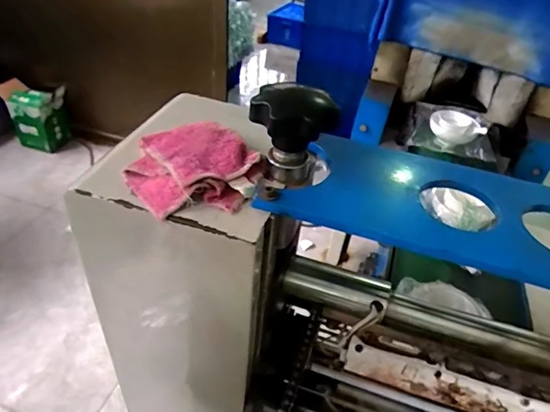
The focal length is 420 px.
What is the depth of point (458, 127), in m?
1.015
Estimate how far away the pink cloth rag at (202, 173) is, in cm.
38.2
